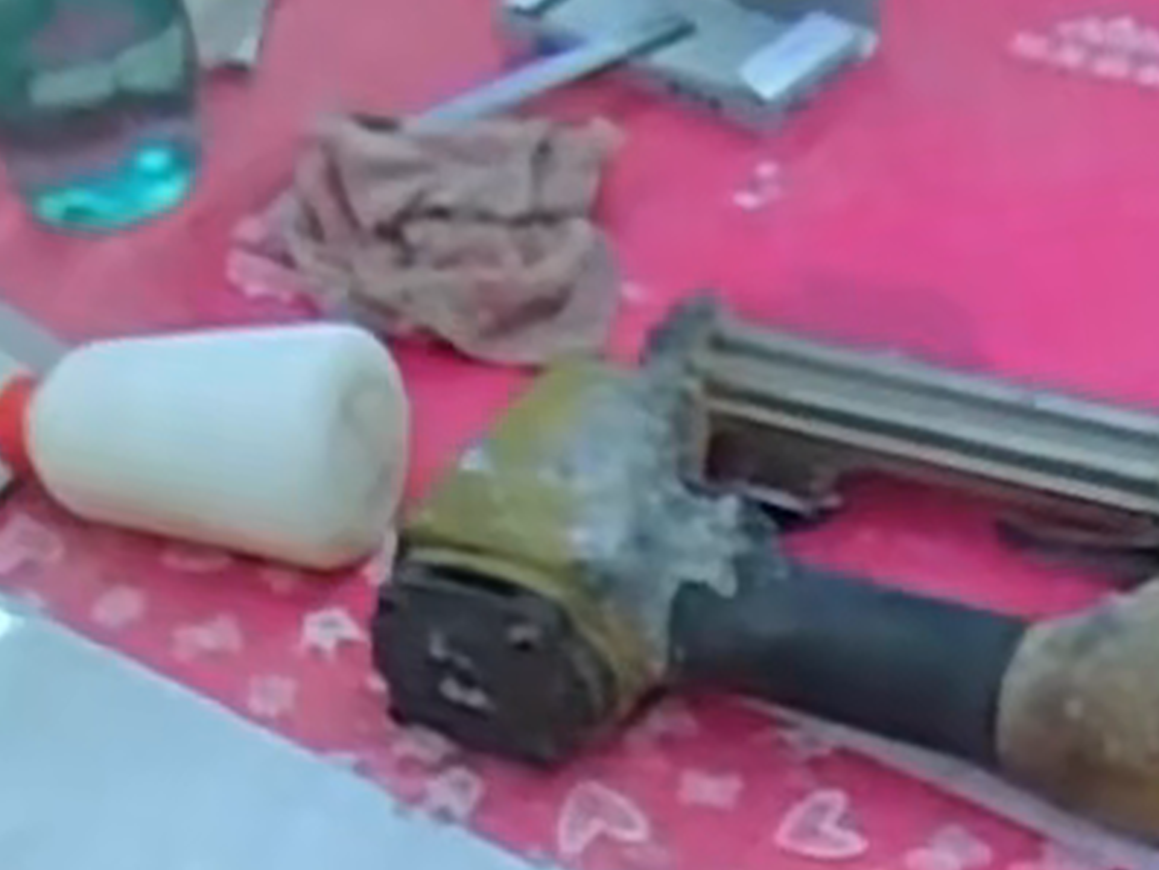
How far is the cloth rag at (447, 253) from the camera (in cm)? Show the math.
Edge pixels: (231, 255), (620, 263)
Physical size ≈ 12.7 cm
Size in the image = √((620 − 231)² + (263 − 255)²) = 389 px
Focal length ≈ 2300 px
Depth = focal length × physical size ÷ size in the image = 2300 × 12.7 ÷ 389 = 75.1 cm
